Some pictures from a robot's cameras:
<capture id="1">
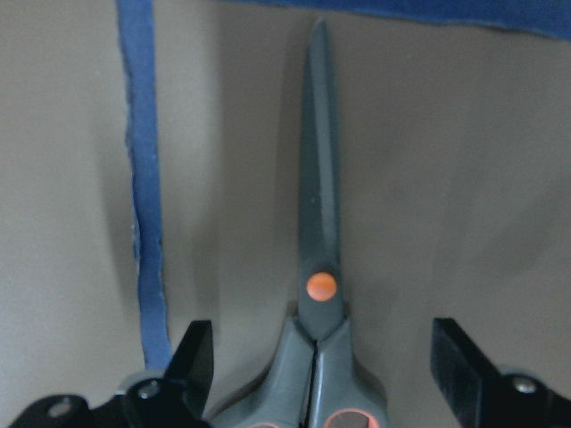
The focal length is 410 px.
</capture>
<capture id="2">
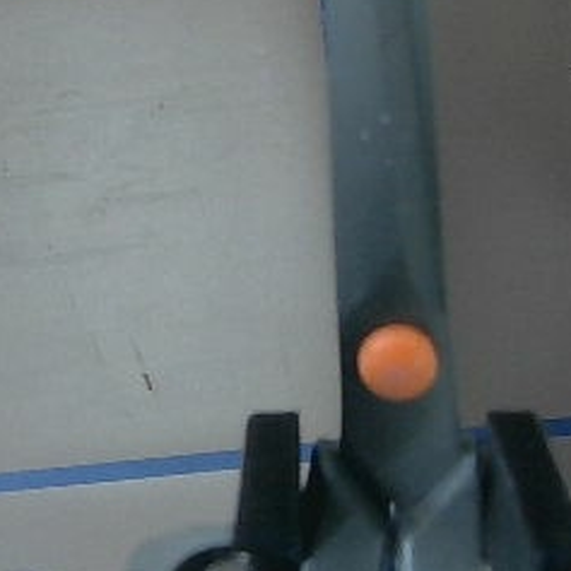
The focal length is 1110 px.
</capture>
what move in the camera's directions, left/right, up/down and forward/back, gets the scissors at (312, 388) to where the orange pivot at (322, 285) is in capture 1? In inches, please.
Right by 0.1 in, up by 1.7 in, back by 0.8 in.
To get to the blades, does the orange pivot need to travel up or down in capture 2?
Up.
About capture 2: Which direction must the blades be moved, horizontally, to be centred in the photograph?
Left.
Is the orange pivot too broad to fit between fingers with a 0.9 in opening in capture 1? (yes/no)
No.
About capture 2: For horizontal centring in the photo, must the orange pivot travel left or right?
Left.
